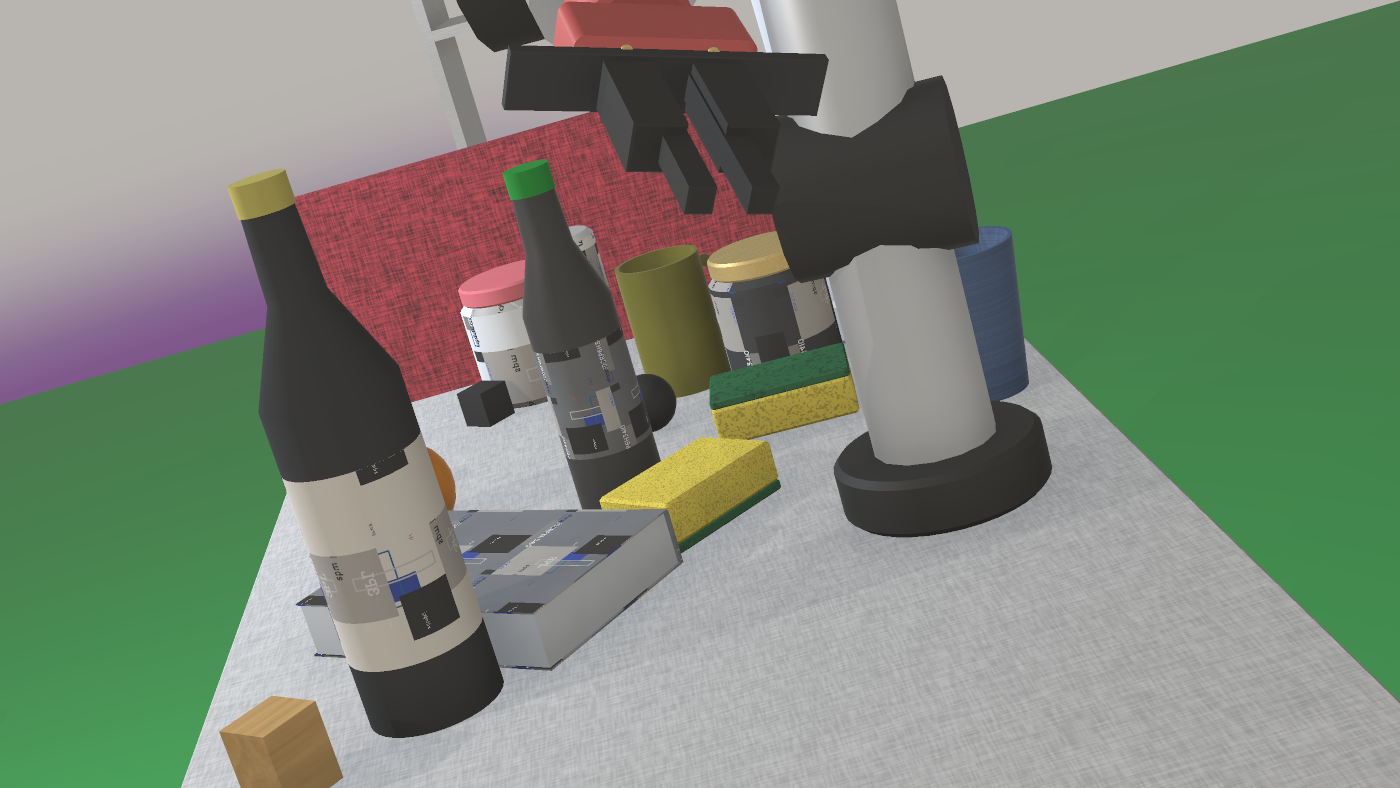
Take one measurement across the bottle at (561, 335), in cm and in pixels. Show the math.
Actual span ≈ 5.9 cm
Endpoints: (531, 345), (618, 319)
Span in the image = √((618 − 531)² + (345 − 319)²) = 91 px
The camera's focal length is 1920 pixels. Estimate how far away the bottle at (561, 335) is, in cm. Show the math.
Distance = focal length × actual span ÷ span in the image = 1920 × 5.9 ÷ 91 = 124.5 cm
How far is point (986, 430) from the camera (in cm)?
110.2
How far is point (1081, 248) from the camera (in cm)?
433.9
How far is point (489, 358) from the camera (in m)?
1.546
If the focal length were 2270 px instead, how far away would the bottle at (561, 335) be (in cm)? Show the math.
Distance = focal length × actual span ÷ span in the image = 2270 × 5.9 ÷ 91 = 147.2 cm
